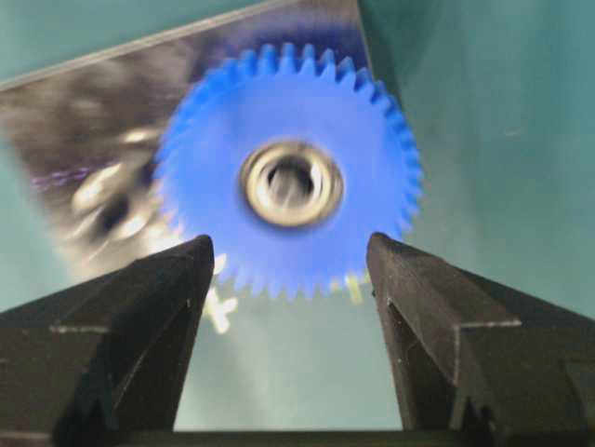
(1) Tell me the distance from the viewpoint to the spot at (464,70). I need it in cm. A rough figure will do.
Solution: 26cm
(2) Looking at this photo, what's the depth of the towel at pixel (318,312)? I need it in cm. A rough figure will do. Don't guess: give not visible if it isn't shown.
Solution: not visible
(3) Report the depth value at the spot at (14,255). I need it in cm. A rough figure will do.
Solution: 31cm
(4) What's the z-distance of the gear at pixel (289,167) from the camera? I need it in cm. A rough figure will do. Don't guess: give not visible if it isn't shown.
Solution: 23cm
